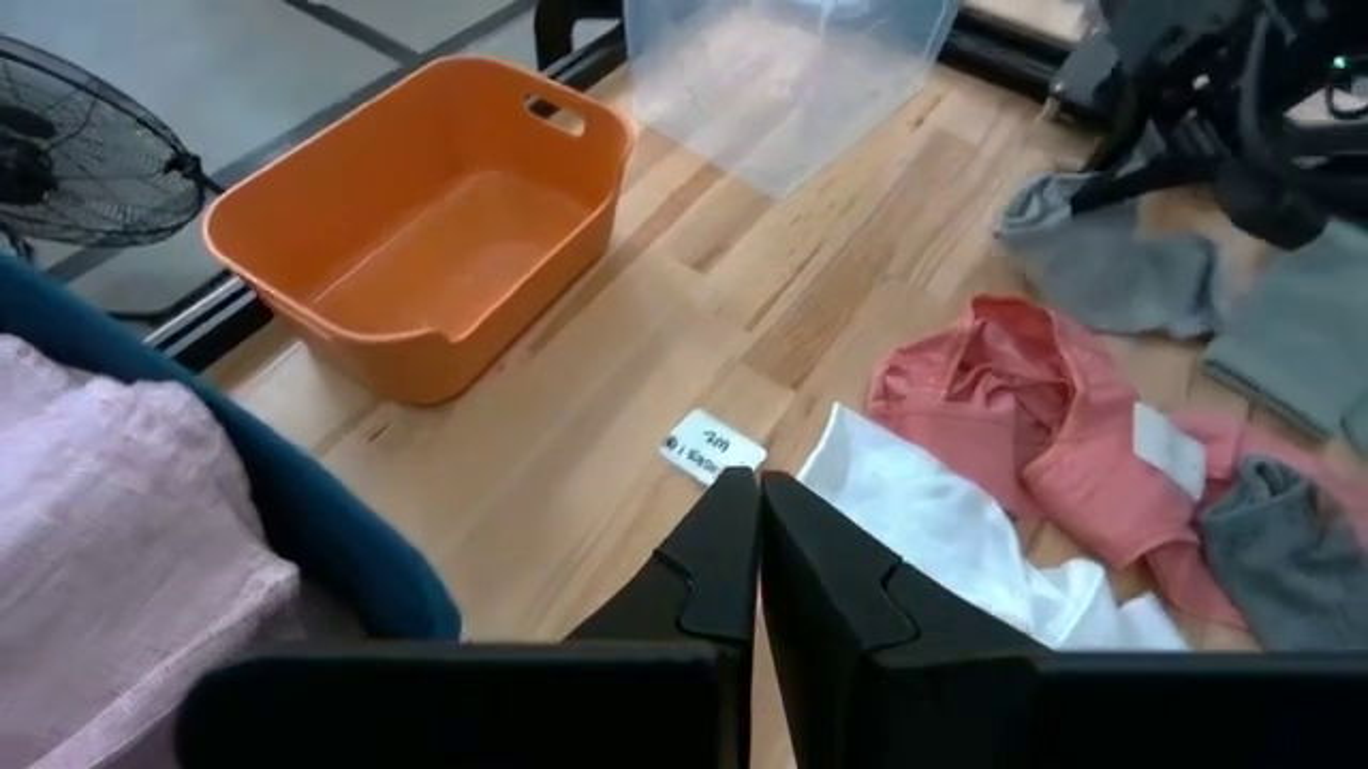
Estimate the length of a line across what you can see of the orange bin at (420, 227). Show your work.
Real size ~ 15.2 cm
Edges: (348, 116), (541, 309)
Apparent size = sqrt((541 - 348)**2 + (309 - 116)**2) = 273 px
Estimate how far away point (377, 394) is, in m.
0.378
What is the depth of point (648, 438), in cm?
37.7
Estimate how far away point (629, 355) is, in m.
0.407
